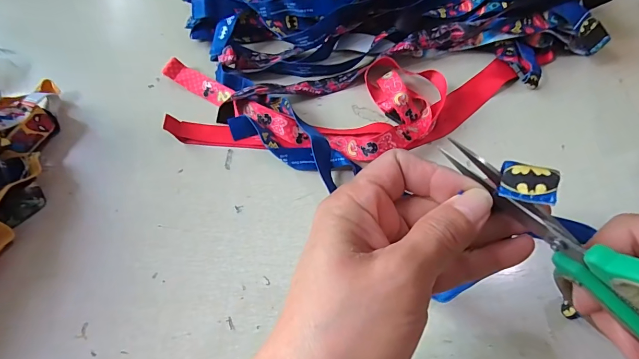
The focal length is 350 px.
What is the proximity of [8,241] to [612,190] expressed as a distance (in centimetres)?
50.0

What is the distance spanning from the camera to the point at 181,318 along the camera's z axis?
25.0 centimetres

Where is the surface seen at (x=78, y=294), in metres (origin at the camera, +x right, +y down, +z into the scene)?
(-0.175, 0.083, 0.257)

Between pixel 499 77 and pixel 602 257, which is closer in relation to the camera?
pixel 602 257

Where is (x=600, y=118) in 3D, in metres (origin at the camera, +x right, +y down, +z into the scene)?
(0.276, -0.060, 0.348)

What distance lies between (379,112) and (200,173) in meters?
0.177

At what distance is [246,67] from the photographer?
377mm

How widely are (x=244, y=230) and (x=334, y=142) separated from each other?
11.1cm

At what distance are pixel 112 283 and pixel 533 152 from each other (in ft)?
1.206

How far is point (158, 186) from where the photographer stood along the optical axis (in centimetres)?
30.4

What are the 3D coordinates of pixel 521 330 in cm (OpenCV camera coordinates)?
(14.1, 10.5, 24.7)

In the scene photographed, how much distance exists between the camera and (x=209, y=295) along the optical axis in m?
0.259

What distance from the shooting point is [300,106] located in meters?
0.348

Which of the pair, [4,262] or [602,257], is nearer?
[602,257]

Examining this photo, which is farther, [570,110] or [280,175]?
[570,110]

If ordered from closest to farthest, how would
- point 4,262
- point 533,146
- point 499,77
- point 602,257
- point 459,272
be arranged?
1. point 602,257
2. point 459,272
3. point 4,262
4. point 533,146
5. point 499,77

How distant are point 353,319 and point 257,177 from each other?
20.5 centimetres

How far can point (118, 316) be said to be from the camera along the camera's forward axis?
251 millimetres

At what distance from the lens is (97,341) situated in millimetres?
242

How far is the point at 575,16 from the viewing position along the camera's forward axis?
1.148ft

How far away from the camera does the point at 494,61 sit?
0.379 meters

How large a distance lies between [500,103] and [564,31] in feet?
0.355

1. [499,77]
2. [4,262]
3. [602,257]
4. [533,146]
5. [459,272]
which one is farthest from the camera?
[499,77]
